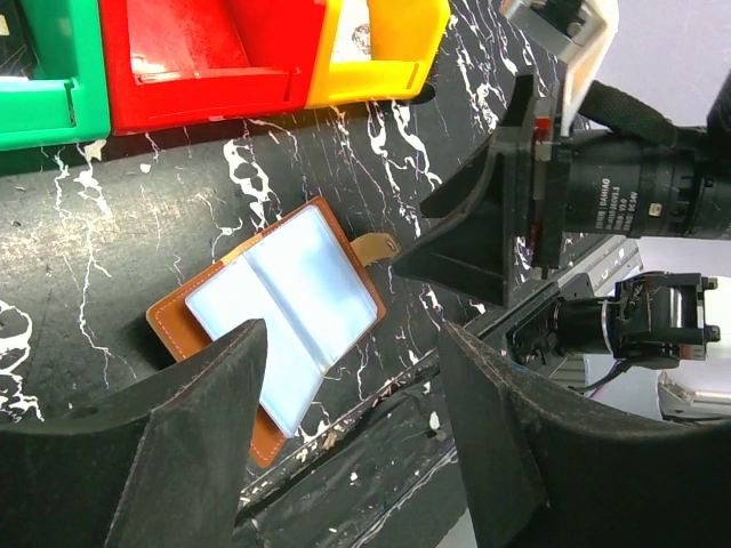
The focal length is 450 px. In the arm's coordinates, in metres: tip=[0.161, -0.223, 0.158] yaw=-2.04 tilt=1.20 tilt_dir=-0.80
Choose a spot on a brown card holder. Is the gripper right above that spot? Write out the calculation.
Brown card holder: at (176, 325)
Where the gripper would land: (193, 346)
Offset right in the image ≈ -0.019 m
Offset up in the image ≈ 0.008 m
Image right, in the arm's axes = (cos(yaw), sin(yaw)) = (cos(-2.04), sin(-2.04)) = (-0.452, -0.892)
Image up, in the arm's axes = (-sin(yaw), cos(yaw)) = (0.892, -0.452)
Move = offset right × image right + offset up × image up = -0.019 × (-0.452, -0.892) + 0.008 × (0.892, -0.452) = (0.016, 0.013) m
New position = tip + move = (0.161, -0.223) + (0.016, 0.013) = (0.177, -0.210) m
Distance to move = √(0.016² + 0.013²) = 0.021 m
Lined up (within 0.02 m)? 0.021 ≥ 0.02, so no
